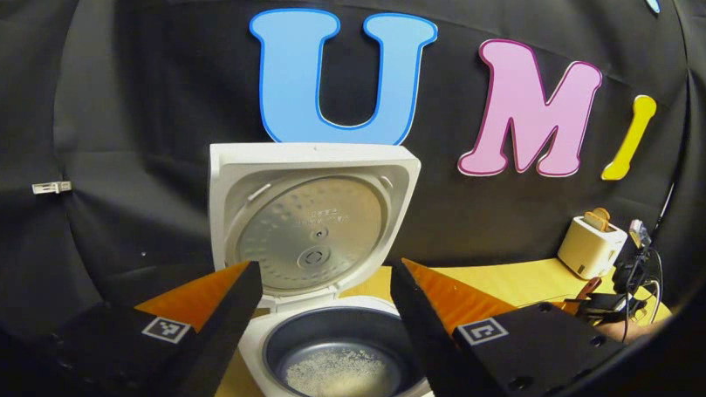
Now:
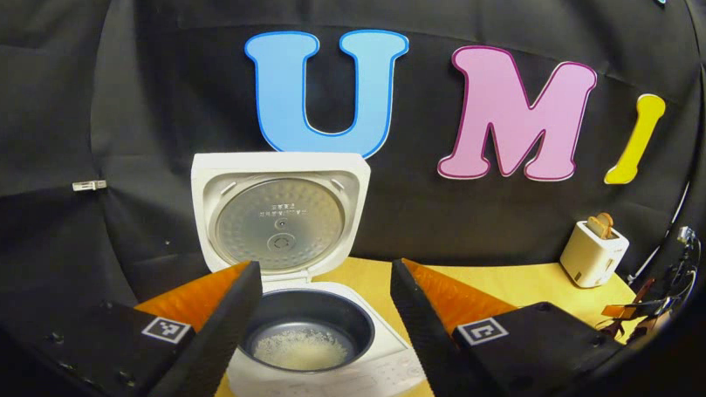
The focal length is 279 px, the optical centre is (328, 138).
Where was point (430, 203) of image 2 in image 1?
[446, 202]
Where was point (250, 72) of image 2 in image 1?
[254, 53]
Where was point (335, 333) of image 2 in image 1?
[372, 351]
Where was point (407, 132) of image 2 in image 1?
[423, 126]
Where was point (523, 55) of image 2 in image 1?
[541, 52]
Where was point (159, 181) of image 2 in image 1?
[133, 183]
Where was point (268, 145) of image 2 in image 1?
[269, 139]
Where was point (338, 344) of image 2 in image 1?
[378, 363]
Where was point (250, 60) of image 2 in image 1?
[255, 39]
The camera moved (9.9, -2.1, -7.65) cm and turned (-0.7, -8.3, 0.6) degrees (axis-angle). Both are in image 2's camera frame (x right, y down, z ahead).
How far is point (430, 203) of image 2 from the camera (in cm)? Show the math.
Match in image 1: (446, 202)
Lens distortion: too large to triangulate
Estimated depth ≈ 58.6 cm
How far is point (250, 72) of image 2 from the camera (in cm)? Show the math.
Match in image 1: (254, 53)
Lens distortion: too large to triangulate
Estimated depth ≈ 57.3 cm
